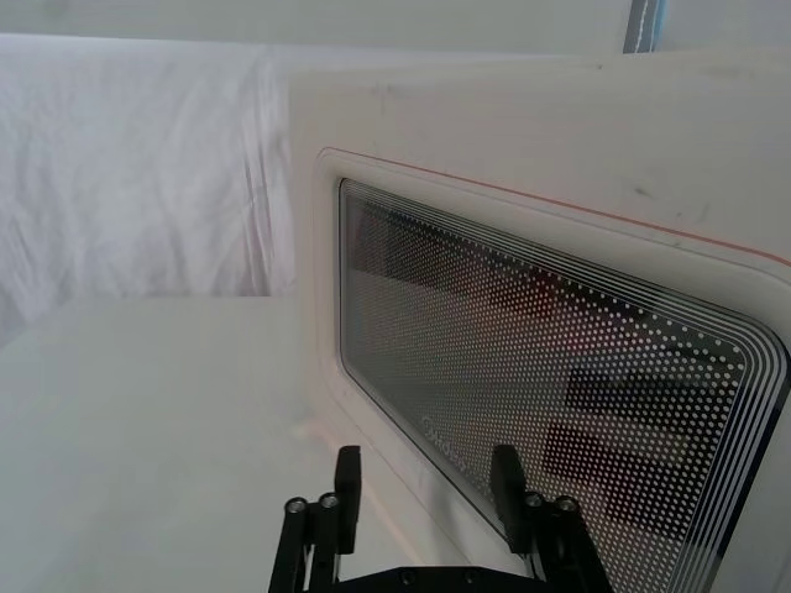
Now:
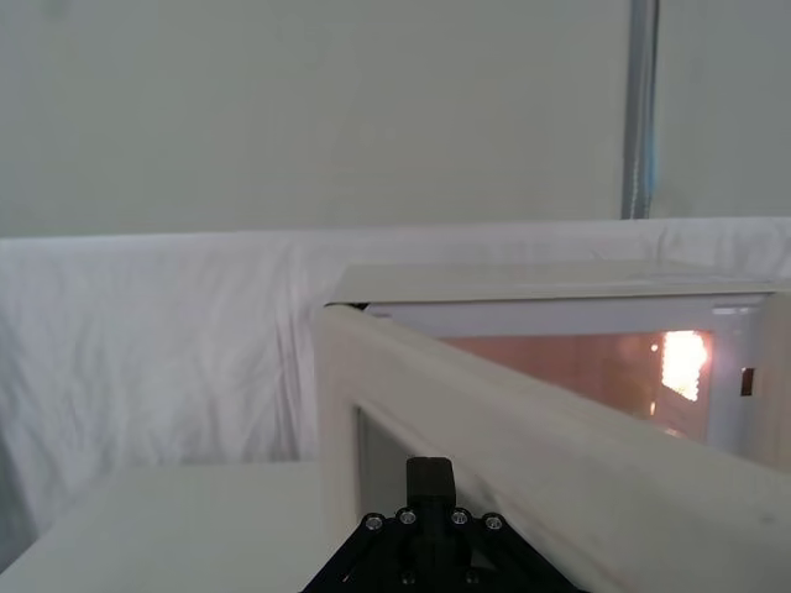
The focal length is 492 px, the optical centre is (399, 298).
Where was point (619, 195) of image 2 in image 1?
[622, 43]
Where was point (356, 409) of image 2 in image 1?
[339, 183]
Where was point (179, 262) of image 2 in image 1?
[131, 72]
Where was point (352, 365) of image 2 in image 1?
[337, 125]
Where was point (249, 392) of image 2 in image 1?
[216, 227]
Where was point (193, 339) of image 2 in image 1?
[152, 165]
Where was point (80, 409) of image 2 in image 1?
[30, 238]
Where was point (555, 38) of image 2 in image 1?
out of view
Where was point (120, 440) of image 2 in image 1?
[78, 273]
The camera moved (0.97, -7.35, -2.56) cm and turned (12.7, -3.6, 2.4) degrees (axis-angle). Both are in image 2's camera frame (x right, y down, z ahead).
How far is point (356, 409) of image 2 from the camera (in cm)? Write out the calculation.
Match in image 1: (339, 183)
Lens distortion: small
With the camera's turn undone = (339, 183) rotated by (-12.7, 3.6, -2.4) degrees = (369, 296)
Disparity in y = 296 - 409 = -113 px
Pixels from centre = 296 - 298 = -2 px
Depth = (focal length · move down - pixels from centre · move ahead) / disparity = (492 · (-7.35) - (-2) · (-2.56)) / (-113) = (-3616.2 - 5.12) / (-113) = -3621.32 / (-113) = 32.0 cm
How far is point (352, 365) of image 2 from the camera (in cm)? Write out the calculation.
Match in image 1: (337, 125)
Lens distortion: small
With the camera's turn undone = (337, 125) rotated by (-12.7, 3.6, -2.4) degrees = (366, 243)
Disparity in y = 243 - 365 = -122 px
Pixels from centre = 243 - 298 = -55 px
Depth = (focal length · move down - pixels from centre · move ahead) / disparity = (492 · (-7.35) - (-55) · (-2.56)) / (-122) = (-3616.2 - 140.8) / (-122) = -3757 / (-122) = 30.8 cm
